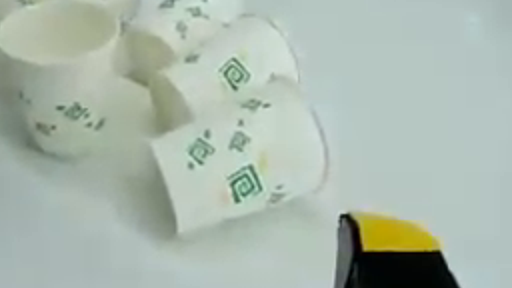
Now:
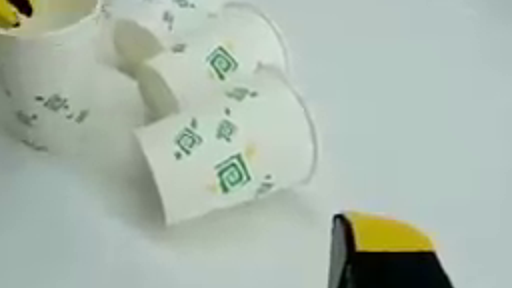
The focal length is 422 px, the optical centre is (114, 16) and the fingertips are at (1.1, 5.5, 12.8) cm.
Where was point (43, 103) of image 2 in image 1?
[63, 112]
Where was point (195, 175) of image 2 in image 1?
[207, 185]
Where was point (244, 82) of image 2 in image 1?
[257, 93]
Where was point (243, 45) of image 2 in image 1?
[255, 56]
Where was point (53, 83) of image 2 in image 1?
[69, 92]
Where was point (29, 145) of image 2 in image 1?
[42, 151]
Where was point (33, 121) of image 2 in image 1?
[51, 130]
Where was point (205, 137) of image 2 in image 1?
[217, 147]
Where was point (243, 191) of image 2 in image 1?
[254, 200]
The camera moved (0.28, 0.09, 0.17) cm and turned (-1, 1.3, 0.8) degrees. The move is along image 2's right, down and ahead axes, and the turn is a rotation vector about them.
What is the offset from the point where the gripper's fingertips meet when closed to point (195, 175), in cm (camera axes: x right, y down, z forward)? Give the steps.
Same point in image 1: (207, 185)
Lens distortion: too large to triangulate
Depth ≈ 18.7 cm
Right of the camera ≈ 3.8 cm
Down from the camera ≈ 7.5 cm
From the fingertips = (right, down, depth) - fingertips = (3.8, 7.5, 18.7) - (1.1, 5.5, 12.8) = (2.7, 2.0, 5.9) cm
Is that point where the fingertips would close? no
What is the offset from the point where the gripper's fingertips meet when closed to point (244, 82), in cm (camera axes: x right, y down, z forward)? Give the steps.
Same point in image 1: (257, 93)
Lens distortion: small
Corrected for the turn = (257, 93) rotated by (1, -1.3, -0.8) degrees = (247, 83)
Disparity in x = 247 - 244 = 3 px, too small to triangulate
Depth ≈ 22.1 cm
Right of the camera ≈ 7.1 cm
Down from the camera ≈ 3.6 cm
From the fingertips = (right, down, depth) - fingertips = (7.1, 3.6, 22.1) - (1.1, 5.5, 12.8) = (6.0, -1.9, 9.3) cm
Is that point where the fingertips would close? no
